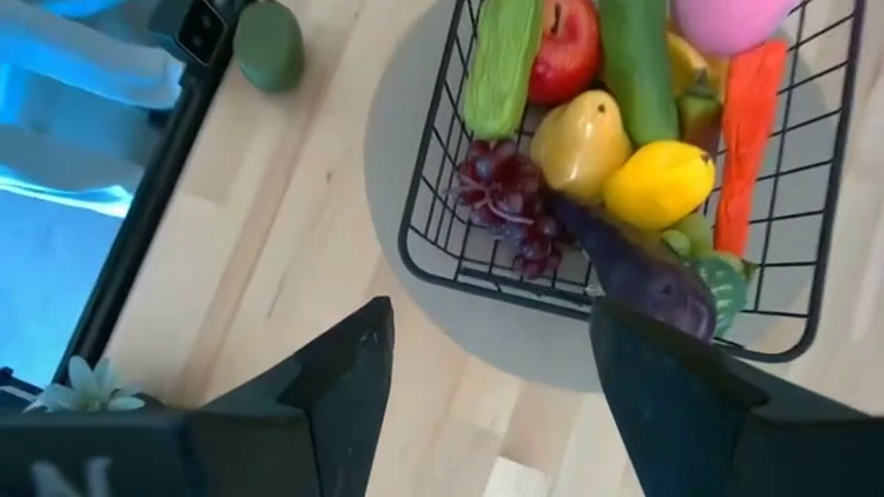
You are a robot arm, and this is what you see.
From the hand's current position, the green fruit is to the left.
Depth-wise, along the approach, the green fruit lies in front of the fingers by 29.4cm.
